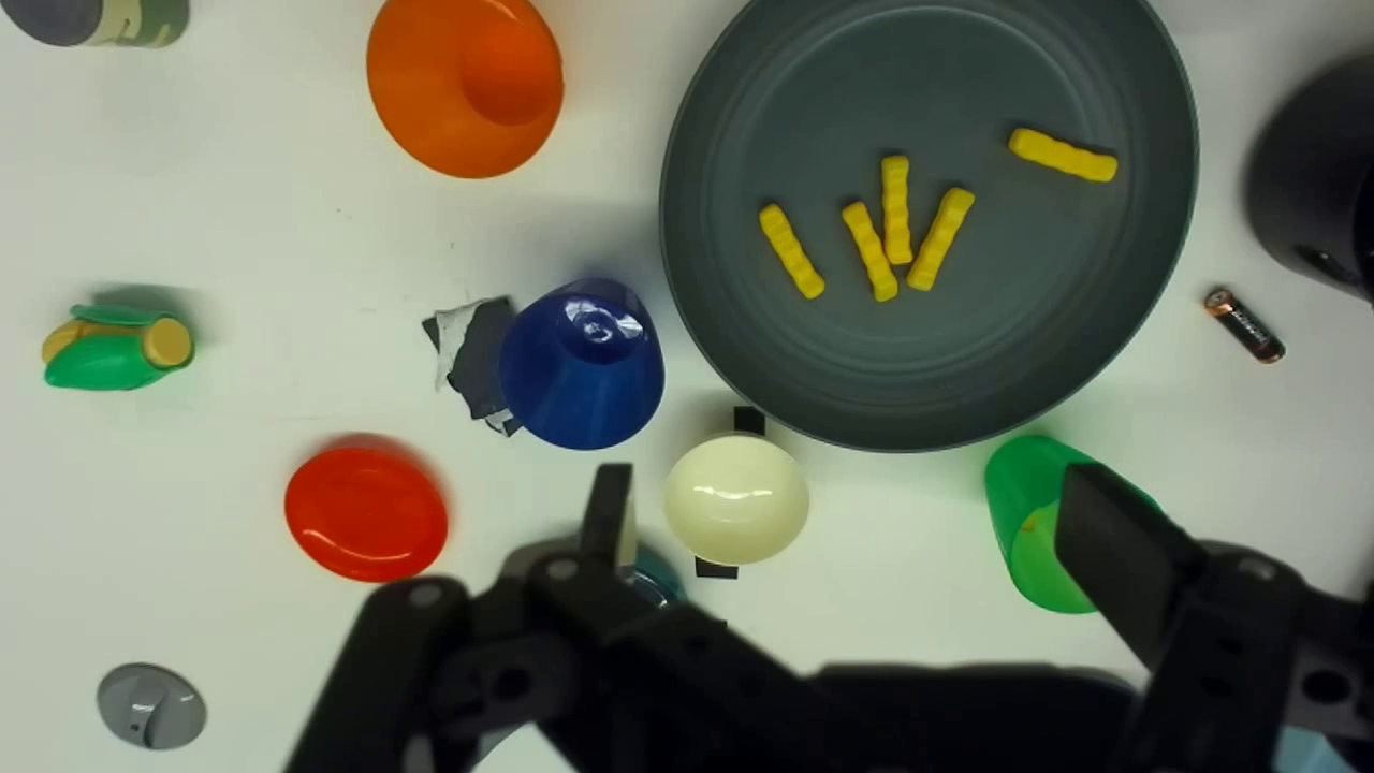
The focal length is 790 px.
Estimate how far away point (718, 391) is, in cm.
44.4
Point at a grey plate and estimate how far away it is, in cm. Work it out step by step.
Position in the image: (842, 82)
Edge pixels: (661, 225), (1186, 225)
Size in the image = 1186 − 661 = 525 px
Physical size ≈ 24.7 cm
Distance from the camera = focal length × physical size / size in the image = 790 × 24.7 / 525 = 37.2 cm
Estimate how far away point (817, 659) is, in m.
0.518
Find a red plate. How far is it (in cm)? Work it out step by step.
Position in the image: (365, 502)
Edge pixels: (286, 515), (446, 515)
Size in the image = 446 − 286 = 160 px
Physical size ≈ 9.4 cm
Distance from the camera = focal length × physical size / size in the image = 790 × 9.4 / 160 = 46.4 cm
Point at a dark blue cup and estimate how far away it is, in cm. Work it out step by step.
Position in the image: (580, 368)
Edge pixels: (551, 292), (612, 445)
Size in the image = √((612 − 551)² + (445 − 292)²) = 165 px
Physical size ≈ 8.0 cm
Distance from the camera = focal length × physical size / size in the image = 790 × 8.0 / 165 = 38.3 cm
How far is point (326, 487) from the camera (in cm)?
46.4
